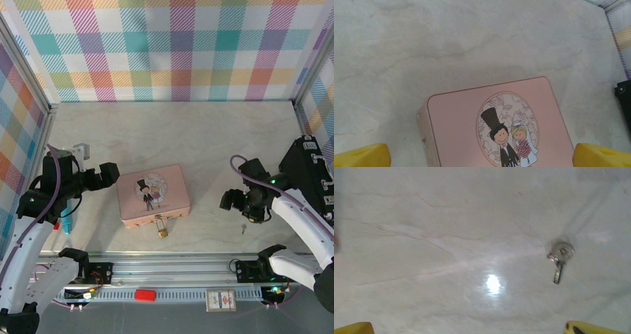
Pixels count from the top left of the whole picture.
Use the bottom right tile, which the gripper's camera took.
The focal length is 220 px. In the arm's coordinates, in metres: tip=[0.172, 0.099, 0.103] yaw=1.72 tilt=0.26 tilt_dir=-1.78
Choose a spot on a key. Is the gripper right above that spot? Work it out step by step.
Key: pixel (559, 261)
Where the gripper would land: (495, 251)
Gap right in the image ~ 0.048 m
Gap up in the image ~ -0.003 m
Image right, in the arm's axes = (cos(yaw), sin(yaw)) = (cos(1.72), sin(1.72)) = (-0.149, 0.989)
Image up, in the arm's axes = (-sin(yaw), cos(yaw)) = (-0.989, -0.149)
Move = gap right * image right + gap up * image up = 0.048 * (-0.149, 0.989) + (-0.003) * (-0.989, -0.149) = (-0.004, 0.048) m
New position = tip + move = (0.172, 0.099) + (-0.004, 0.048) = (0.168, 0.147) m
Length of the move = sqrt((-0.004)**2 + 0.048**2) = 0.048 m
Lined up (within 0.02 m)? 0.048 >= 0.02, so no
